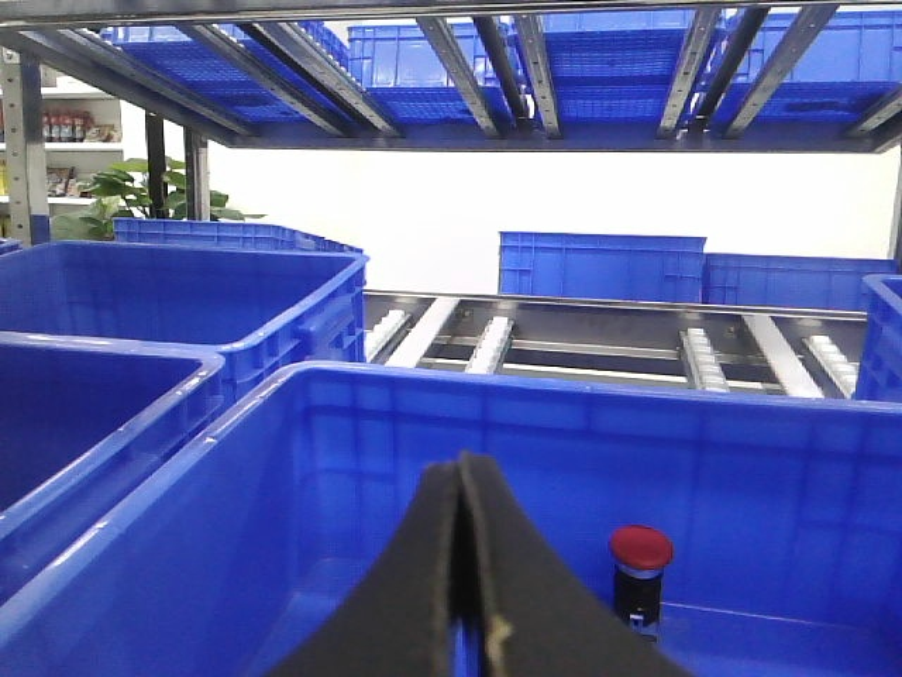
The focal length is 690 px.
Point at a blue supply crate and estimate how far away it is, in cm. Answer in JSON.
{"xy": [543, 264], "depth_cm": 154.1}
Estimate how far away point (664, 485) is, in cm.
45.9
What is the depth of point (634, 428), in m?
0.450
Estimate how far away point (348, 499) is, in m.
0.516
